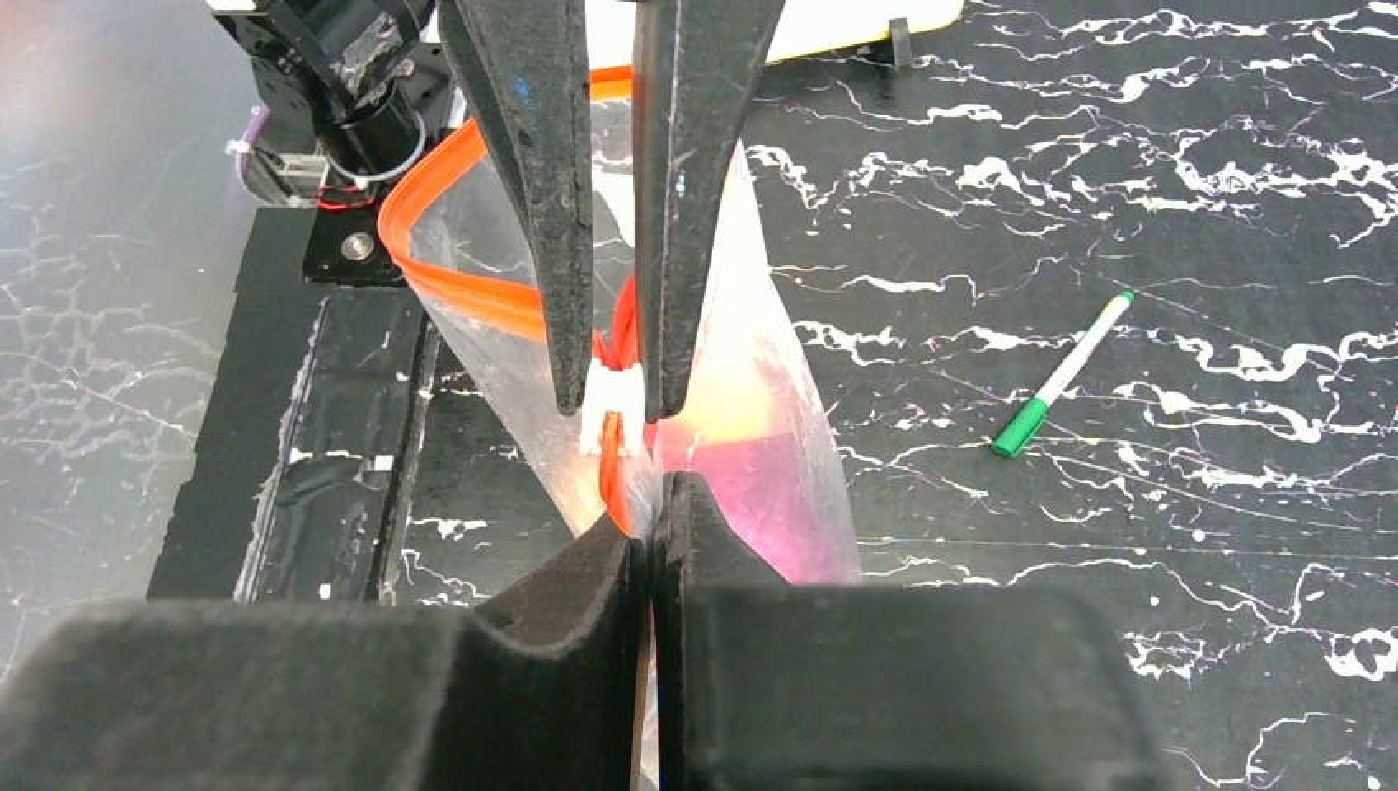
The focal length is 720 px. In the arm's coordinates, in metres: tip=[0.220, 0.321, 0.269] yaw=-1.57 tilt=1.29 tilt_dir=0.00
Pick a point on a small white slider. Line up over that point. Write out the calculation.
Small white slider: at (612, 425)
Where the gripper would land: (660, 485)
Gap right in the picture ≈ -0.006 m
Gap up in the picture ≈ -0.003 m
Picture right, in the arm's axes = (cos(yaw), sin(yaw)) = (cos(-1.57), sin(-1.57)) = (0.001, -1.000)
Picture up, in the arm's axes = (-sin(yaw), cos(yaw)) = (1.000, 0.001)
Move = gap right × picture right + gap up × picture up = -0.006 × (0.001, -1.000) + (-0.003) × (1.000, 0.001) = (-0.003, 0.006) m
Goal = tip + move = (0.220, 0.321) + (-0.003, 0.006) = (0.217, 0.327) m
Distance to move = √((-0.003)² + 0.006²) = 0.007 m
Lined up before moving (within 0.02 m)? 0.007 < 0.02, so yes
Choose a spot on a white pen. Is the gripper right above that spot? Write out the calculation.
White pen: at (1059, 376)
Where the gripper would land: (660, 485)
Gap right in the picture ≈ 0.230 m
Gap up in the picture ≈ 0.137 m
Picture right, in the arm's axes = (cos(yaw), sin(yaw)) = (cos(-1.57), sin(-1.57)) = (0.001, -1.000)
Picture up, in the arm's axes = (-sin(yaw), cos(yaw)) = (1.000, 0.001)
Move = gap right × picture right + gap up × picture up = 0.230 × (0.001, -1.000) + 0.137 × (1.000, 0.001) = (0.137, -0.230) m
Goal = tip + move = (0.220, 0.321) + (0.137, -0.230) = (0.357, 0.091) m
Distance to move = √(0.137² + (-0.230)²) = 0.268 m
Lined up (within 0.02 m)? 0.268 ≥ 0.02, so no
